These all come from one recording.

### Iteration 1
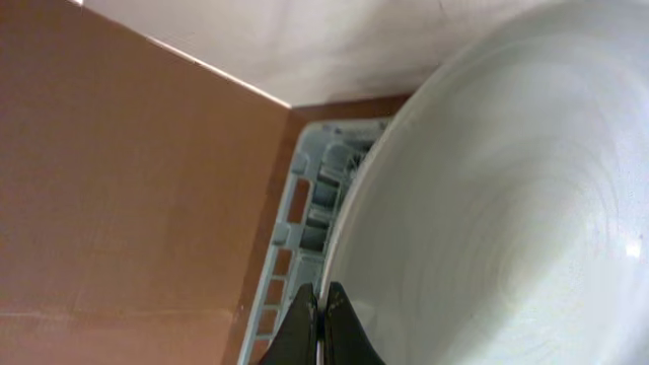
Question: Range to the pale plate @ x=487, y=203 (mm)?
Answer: Around 119 mm.


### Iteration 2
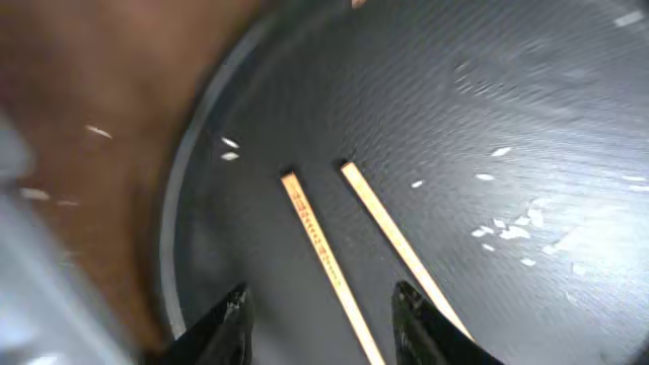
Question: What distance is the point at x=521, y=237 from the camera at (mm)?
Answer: The camera is 208 mm from the point at x=521, y=237.

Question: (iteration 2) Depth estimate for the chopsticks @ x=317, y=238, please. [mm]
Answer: I'd estimate 198 mm.

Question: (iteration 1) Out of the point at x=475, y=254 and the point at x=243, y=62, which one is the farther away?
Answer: The point at x=243, y=62 lies farther out.

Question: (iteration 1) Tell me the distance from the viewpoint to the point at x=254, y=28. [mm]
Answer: 392 mm from the camera.

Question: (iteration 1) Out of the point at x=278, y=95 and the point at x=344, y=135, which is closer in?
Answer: The point at x=344, y=135.

